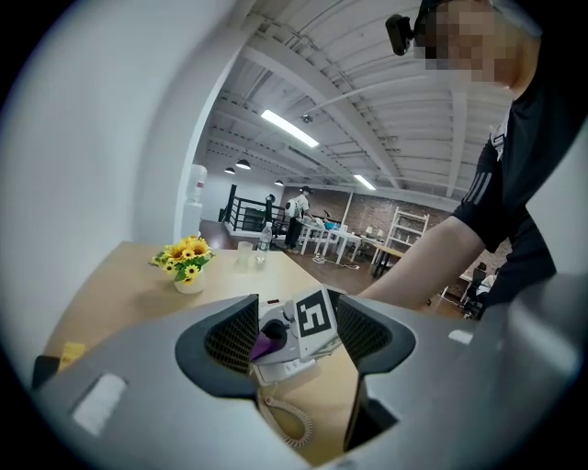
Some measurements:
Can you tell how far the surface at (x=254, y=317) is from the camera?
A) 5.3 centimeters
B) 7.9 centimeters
B
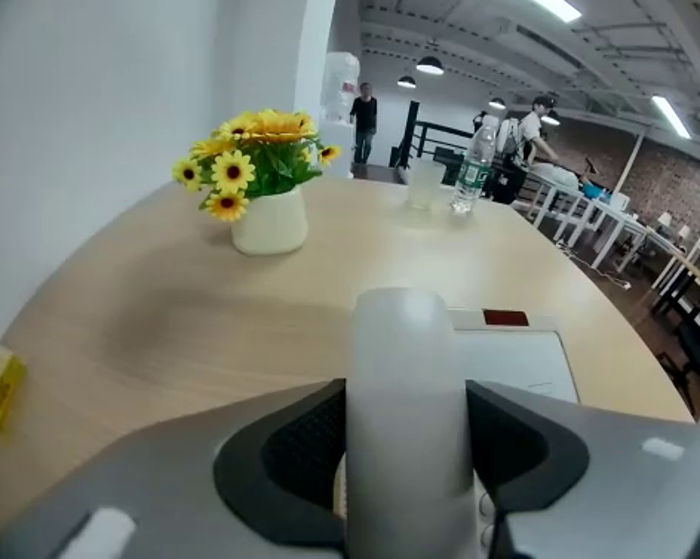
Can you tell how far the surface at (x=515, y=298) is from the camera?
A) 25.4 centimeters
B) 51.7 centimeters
A
